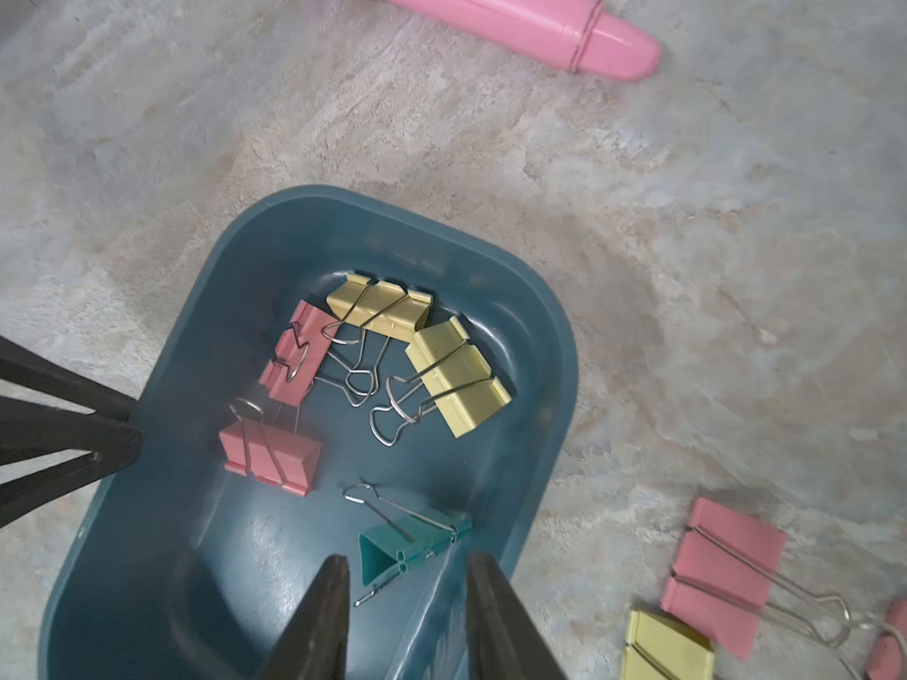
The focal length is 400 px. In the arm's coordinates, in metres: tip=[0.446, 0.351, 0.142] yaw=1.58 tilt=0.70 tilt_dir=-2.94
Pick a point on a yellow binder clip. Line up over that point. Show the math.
Yellow binder clip: pixel (666, 651)
Going straight down, the gripper lands at: (445, 501)
Gap right in the image: about 0.094 m
Gap up in the image: about -0.053 m
Image right, in the arm's axes = (cos(yaw), sin(yaw)) = (cos(1.58), sin(1.58)) = (-0.009, 1.000)
Image up, in the arm's axes = (-sin(yaw), cos(yaw)) = (-1.000, -0.009)
Move = gap right * image right + gap up * image up = 0.094 * (-0.009, 1.000) + (-0.053) * (-1.000, -0.009) = (0.052, 0.094) m
Target = tip + move = (0.446, 0.351) + (0.052, 0.094) = (0.498, 0.445) m
Distance to move = sqrt(0.052^2 + 0.094^2) = 0.107 m
Lined up before the move (within 0.02 m)? 0.107 >= 0.02, so no
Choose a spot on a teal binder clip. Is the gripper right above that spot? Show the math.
Teal binder clip: pixel (406, 541)
Going straight down, the gripper lands at: (445, 501)
Gap right in the image: about -0.013 m
Gap up in the image: about -0.010 m
Image right, in the arm's axes = (cos(yaw), sin(yaw)) = (cos(1.58), sin(1.58)) = (-0.009, 1.000)
Image up, in the arm's axes = (-sin(yaw), cos(yaw)) = (-1.000, -0.009)
Move = gap right * image right + gap up * image up = -0.013 * (-0.009, 1.000) + (-0.010) * (-1.000, -0.009) = (0.010, -0.013) m
Target = tip + move = (0.446, 0.351) + (0.010, -0.013) = (0.456, 0.338) m
Distance to move = sqrt(0.010^2 + (-0.013)^2) = 0.016 m
Lined up (within 0.02 m)? 0.016 < 0.02, so yes
